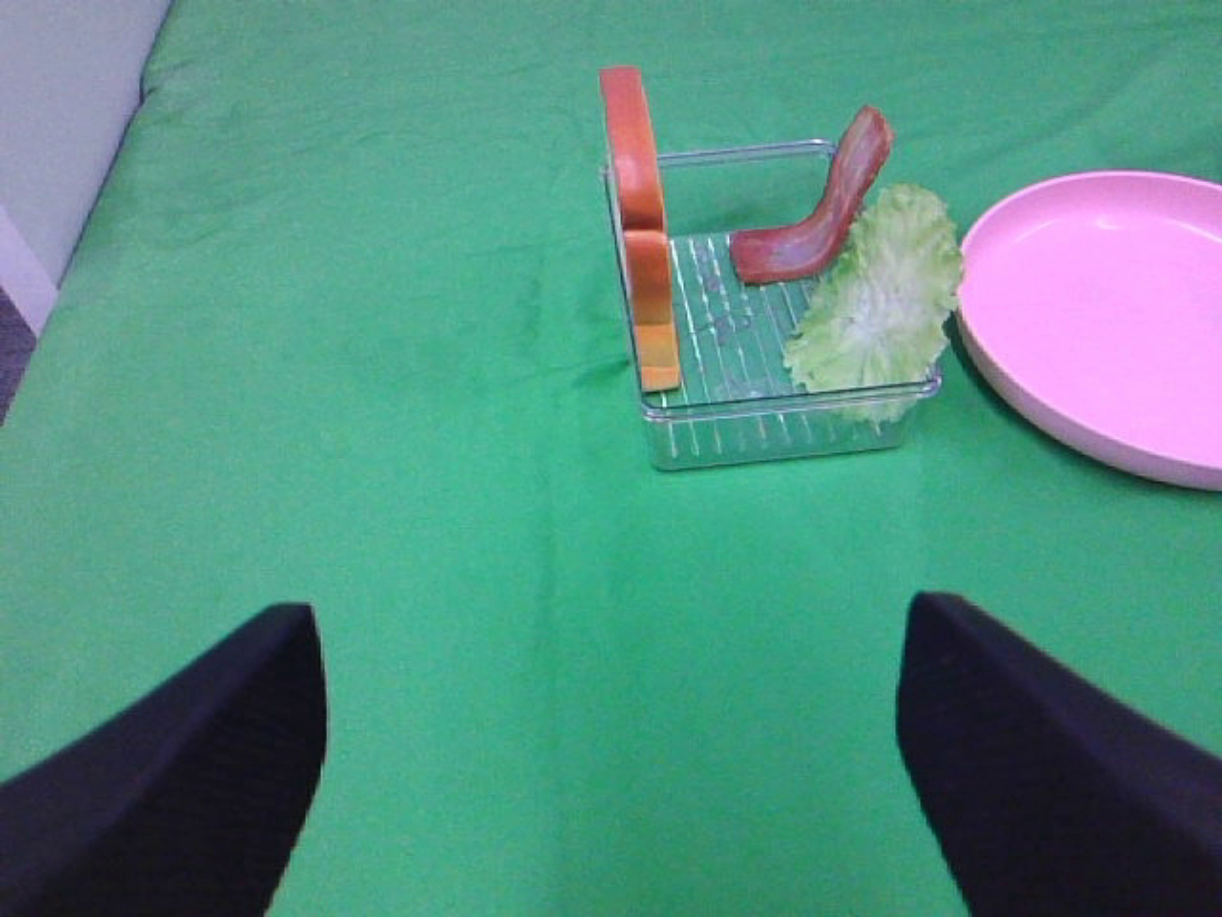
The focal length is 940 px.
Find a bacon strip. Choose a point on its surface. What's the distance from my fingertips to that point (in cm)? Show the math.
Where the fingertips would meet: pixel (606, 664), depth ≈ 12.1 cm
Bacon strip: pixel (783, 253), depth ≈ 54.0 cm
Forward = object depth − fingertip depth = 54.0 − 12.1 = 41.9 cm
Right of the fingertips ≈ 10.1 cm
Down from the fingertips ≈ -12.5 cm
Straight-line distance = √(forward² + right² + down²) = √(41.9² + 10.1² + (-12.5)²) = 44.9 cm
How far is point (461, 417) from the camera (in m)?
0.47
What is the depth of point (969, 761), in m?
0.10
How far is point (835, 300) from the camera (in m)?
0.50
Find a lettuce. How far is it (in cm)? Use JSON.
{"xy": [884, 300], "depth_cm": 45.9}
